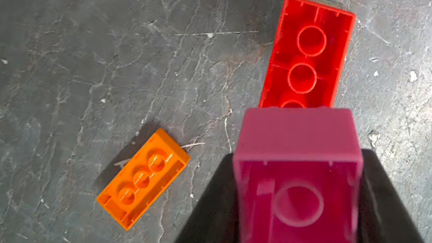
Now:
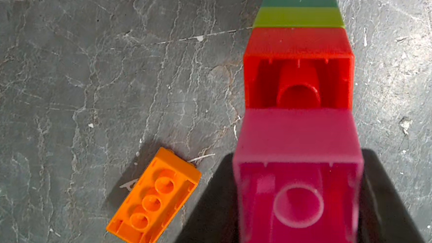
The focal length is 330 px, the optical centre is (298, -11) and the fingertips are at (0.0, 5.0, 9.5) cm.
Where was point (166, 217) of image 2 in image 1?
[152, 196]
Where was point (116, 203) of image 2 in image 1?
[107, 180]
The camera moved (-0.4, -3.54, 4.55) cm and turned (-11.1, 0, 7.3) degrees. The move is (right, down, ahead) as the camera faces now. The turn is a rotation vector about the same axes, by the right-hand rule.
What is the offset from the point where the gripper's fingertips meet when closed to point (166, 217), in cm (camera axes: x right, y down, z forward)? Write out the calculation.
Match in image 1: (152, 196)
Lens distortion: small
Without the rotation = (152, 196) rotated by (11.1, 0, -7.3) degrees = (187, 130)
Shift in y = 130 - 217 = -87 px
Pixels from centre = 130 - (-11) = 141 px
Depth = (focal length × move down - pixels from centre × move ahead) / shift = (330 × (-3.54) - 141 × 4.55) / (-87) = (-1168.2 - 641.55) / (-87) = -1809.75 / (-87) = 20.8 cm
Right of the camera ≈ -8.4 cm
Down from the camera ≈ 13.5 cm
From the fingertips = (right, down, depth) - fingertips = (-8.4, 13.5, 20.8) - (0.0, 5.0, 9.5) = (-8.4, 8.5, 11.3) cm
Is that point where the fingertips would close? no
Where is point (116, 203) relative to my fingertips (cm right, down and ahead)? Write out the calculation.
Match in image 1: (107, 180)
Lens distortion: small
Without the rotation = (107, 180) rotated by (11.1, 0, -7.3) degrees = (144, 122)
Shift in y = 122 - 203 = -81 px
Pixels from centre = 122 - (-11) = 133 px
Depth = (focal length × move down - pixels from centre × move ahead) / shift = (330 × (-3.54) - 133 × 4.55) / (-81) = (-1168.2 - 605.15) / (-81) = -1773.35 / (-81) = 21.9 cm
Right of the camera ≈ -12.1 cm
Down from the camera ≈ 13.3 cm
From the fingertips = (right, down, depth) - fingertips = (-12.1, 13.3, 21.9) - (0.0, 5.0, 9.5) = (-12.1, 8.3, 12.4) cm
Is that point where the fingertips would close? no
